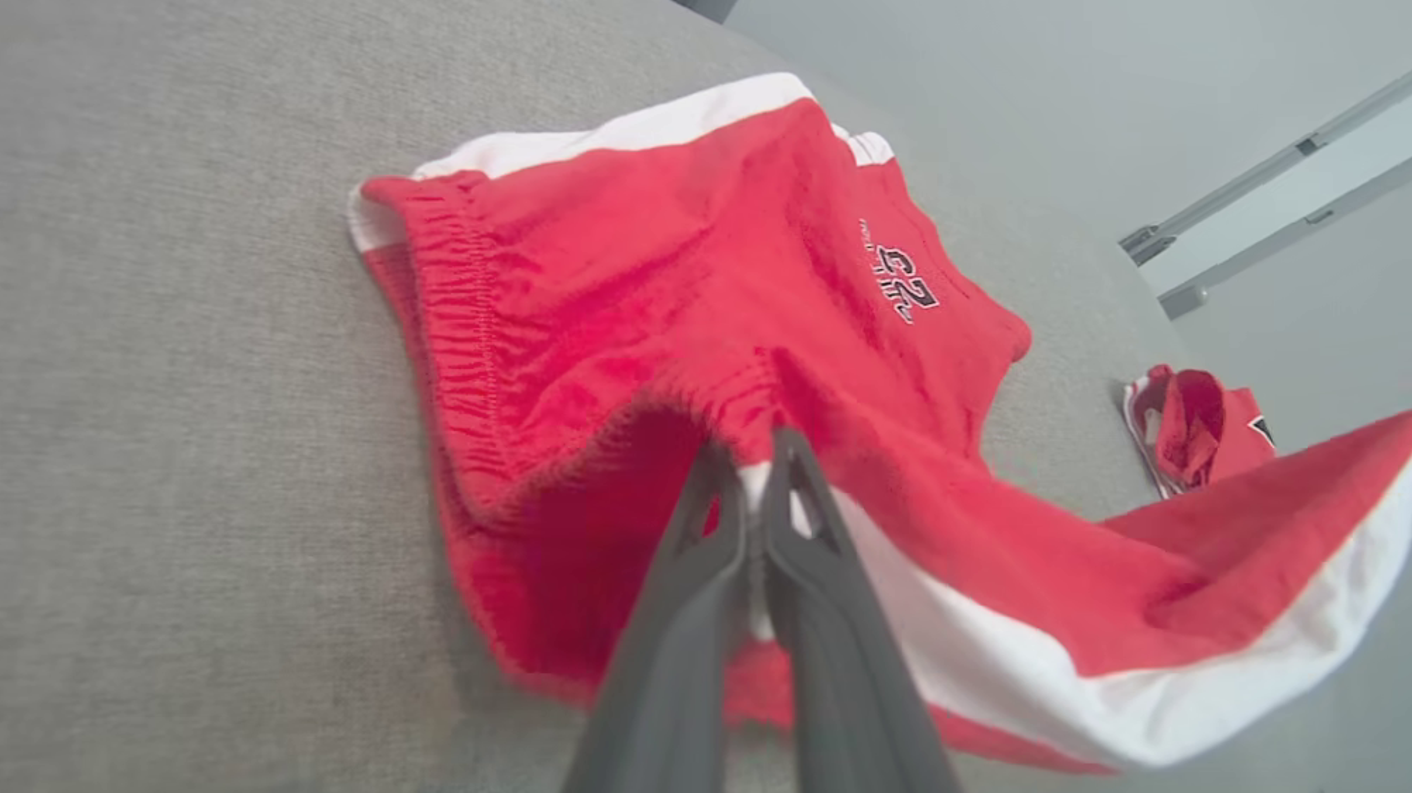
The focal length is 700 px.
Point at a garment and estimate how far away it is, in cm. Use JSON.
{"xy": [670, 279], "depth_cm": 22.5}
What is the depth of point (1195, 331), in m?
1.210
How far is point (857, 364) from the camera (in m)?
0.264
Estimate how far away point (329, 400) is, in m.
0.161
